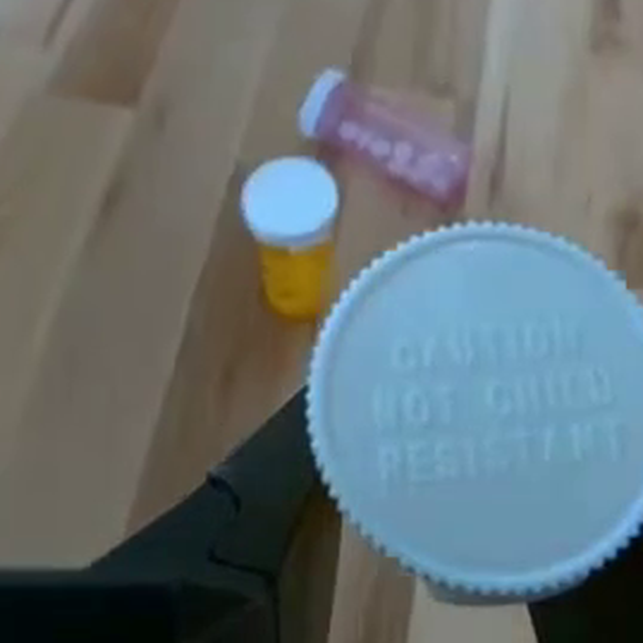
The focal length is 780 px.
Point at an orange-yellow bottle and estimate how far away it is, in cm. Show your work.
Position in the image: (292, 187)
Edges: (254, 239), (331, 239)
Size in pixels = 331 - 254 = 77 px
Real size ≈ 2.1 cm
Depth = focal length · real size / size in pixels = 780 · 2.1 / 77 = 21.3 cm
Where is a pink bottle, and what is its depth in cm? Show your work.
Position in the image: (402, 144)
Edges: (309, 96), (468, 178)
Size in pixels = √((468 - 309)² + (178 - 96)²) = 179 px
Real size ≈ 6.6 cm
Depth = focal length · real size / size in pixels = 780 · 6.6 / 179 = 28.8 cm
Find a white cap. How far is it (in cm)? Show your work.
Position in the image: (493, 397)
Edges: (360, 275), (627, 542)
Size in pixels = √((627 - 360)² + (542 - 275)²) = 378 px
Real size ≈ 3.0 cm
Depth = focal length · real size / size in pixels = 780 · 3.0 / 378 = 6.2 cm
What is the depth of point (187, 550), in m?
0.061
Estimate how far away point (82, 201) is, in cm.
28.8
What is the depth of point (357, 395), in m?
0.060
